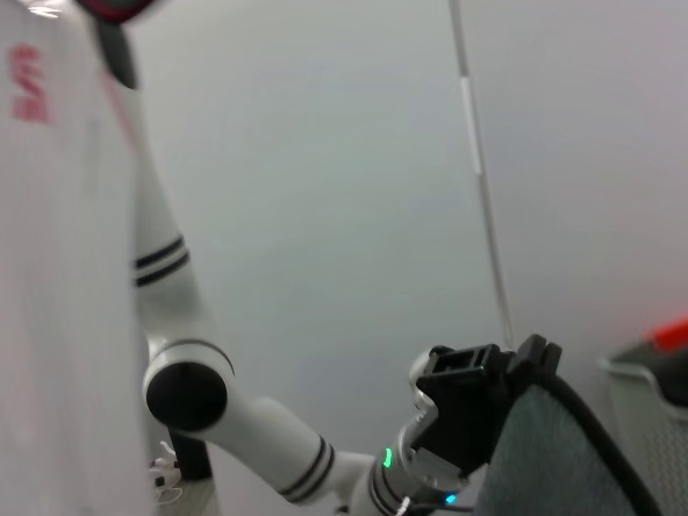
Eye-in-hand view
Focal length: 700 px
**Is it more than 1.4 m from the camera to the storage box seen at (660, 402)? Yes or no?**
no

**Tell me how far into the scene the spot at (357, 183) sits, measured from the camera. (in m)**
0.811

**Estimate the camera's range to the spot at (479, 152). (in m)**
0.801

